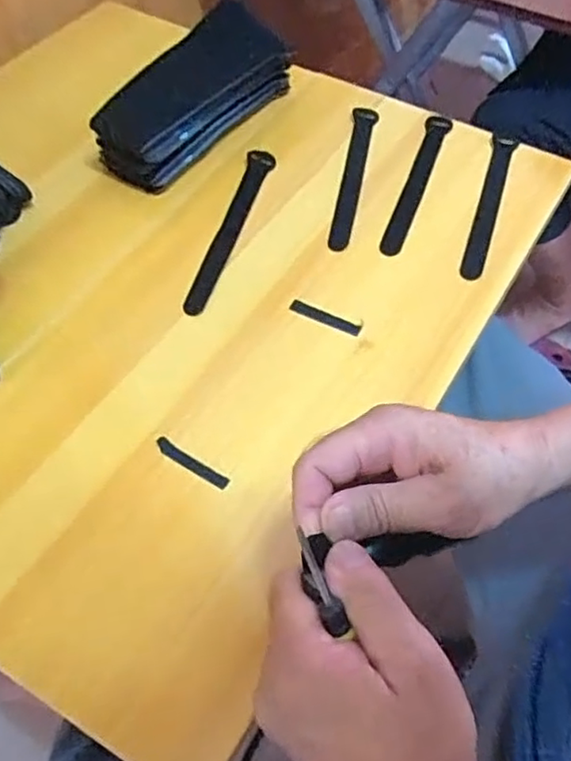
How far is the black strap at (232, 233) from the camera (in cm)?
54.5
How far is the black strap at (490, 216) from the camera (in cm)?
58.0
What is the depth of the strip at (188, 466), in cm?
42.9
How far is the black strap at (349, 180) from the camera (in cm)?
59.2
